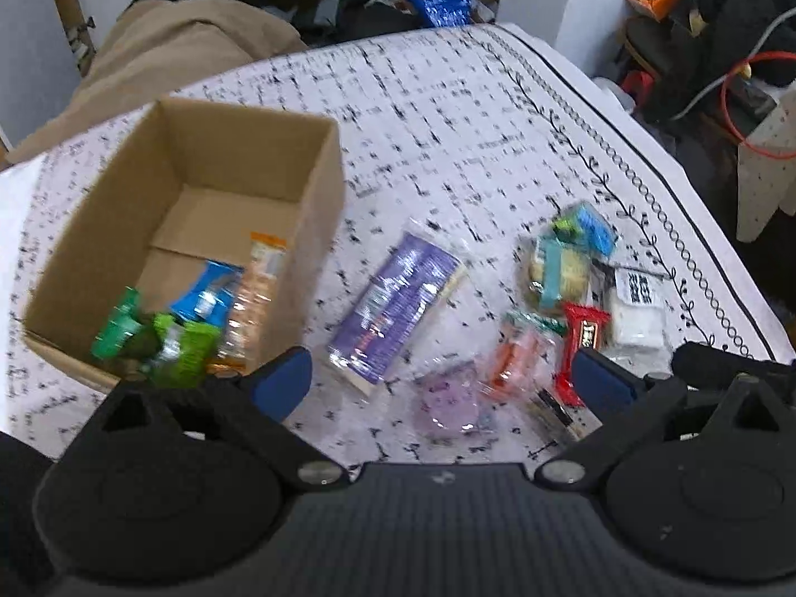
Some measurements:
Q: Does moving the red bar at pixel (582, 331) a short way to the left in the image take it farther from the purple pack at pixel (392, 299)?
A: No.
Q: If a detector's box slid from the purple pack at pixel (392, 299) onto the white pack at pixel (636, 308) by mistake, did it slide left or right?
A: Right.
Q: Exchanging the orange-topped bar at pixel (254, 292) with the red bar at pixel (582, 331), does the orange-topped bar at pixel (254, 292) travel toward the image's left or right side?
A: Right.
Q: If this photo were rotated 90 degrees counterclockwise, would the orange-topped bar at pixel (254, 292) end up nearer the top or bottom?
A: Bottom.
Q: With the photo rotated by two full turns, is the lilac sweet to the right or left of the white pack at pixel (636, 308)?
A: Left.
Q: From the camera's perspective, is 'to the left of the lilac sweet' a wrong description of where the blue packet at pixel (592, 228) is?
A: Yes.
